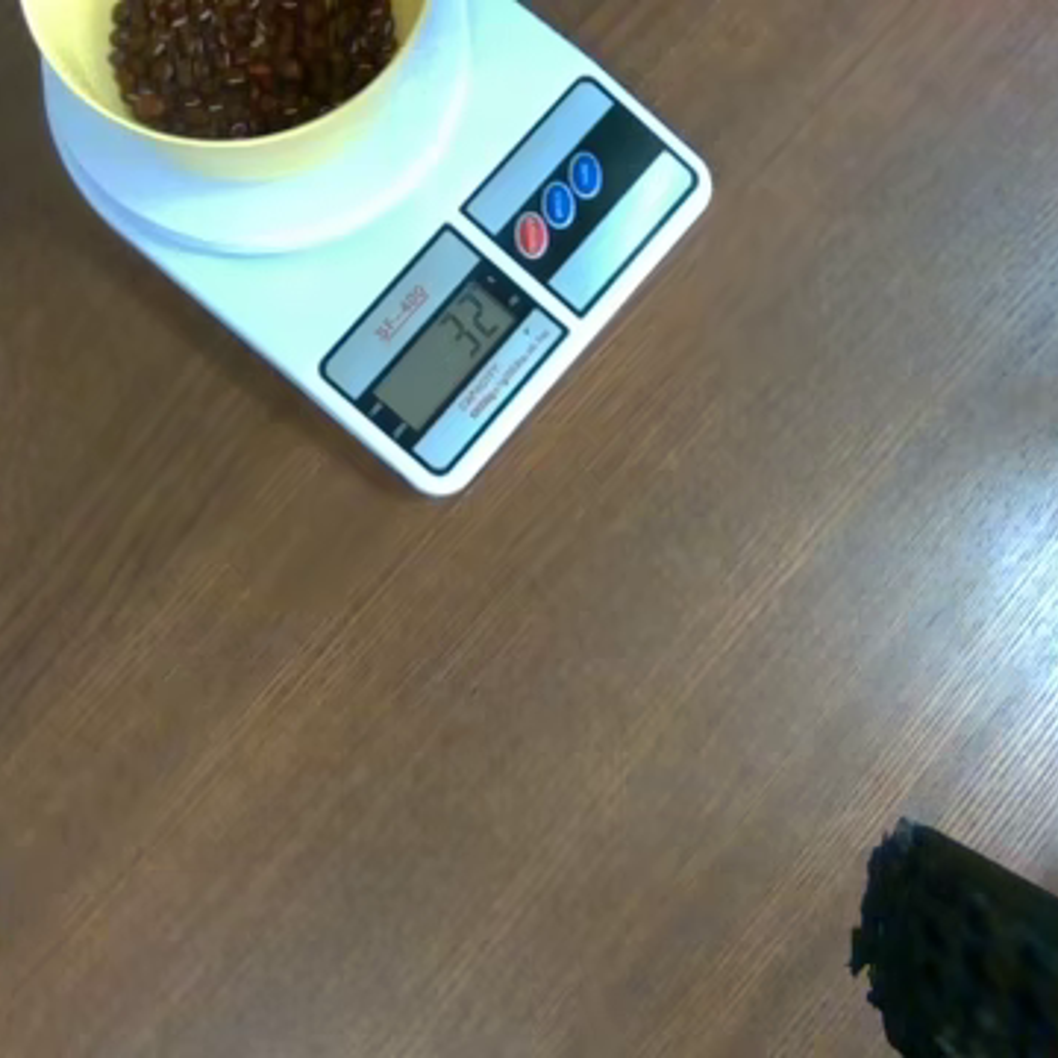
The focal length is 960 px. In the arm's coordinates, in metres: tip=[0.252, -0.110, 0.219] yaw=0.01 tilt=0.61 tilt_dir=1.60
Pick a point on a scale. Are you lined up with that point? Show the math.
Scale: at (421, 268)
Spot straight below the gripper: (446, 734)
Gap right in the image ≈ -0.009 m
Gap up in the image ≈ 0.153 m
Image right, in the arm's axes = (cos(yaw), sin(yaw)) = (cos(0.01), sin(0.01)) = (1.000, 0.010)
Image up, in the arm's axes = (-sin(yaw), cos(yaw)) = (-0.010, 1.000)
Move = gap right × image right + gap up × image up = -0.009 × (1.000, 0.010) + 0.153 × (-0.010, 1.000) = (-0.011, 0.153) m
Goal = tip + move = (0.252, -0.110) + (-0.011, 0.153) = (0.241, 0.043) m
Length of the move = √((-0.011)² + 0.153²) = 0.153 m
Lined up (within 0.02 m)? 0.153 ≥ 0.02, so no
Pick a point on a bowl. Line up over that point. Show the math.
Bowl: at (257, 157)
Spot straight below the gripper: (446, 734)
Gap right in the image ≈ -0.054 m
Gap up in the image ≈ 0.165 m
Image right, in the arm's axes = (cos(yaw), sin(yaw)) = (cos(0.01), sin(0.01)) = (1.000, 0.010)
Image up, in the arm's axes = (-sin(yaw), cos(yaw)) = (-0.010, 1.000)
Move = gap right × image right + gap up × image up = -0.054 × (1.000, 0.010) + 0.165 × (-0.010, 1.000) = (-0.056, 0.164) m
Goal = tip + move = (0.252, -0.110) + (-0.056, 0.164) = (0.196, 0.054) m
Length of the move = √((-0.056)² + 0.164²) = 0.173 m
Lined up to begin with (within 0.02 m)? 0.173 ≥ 0.02, so no
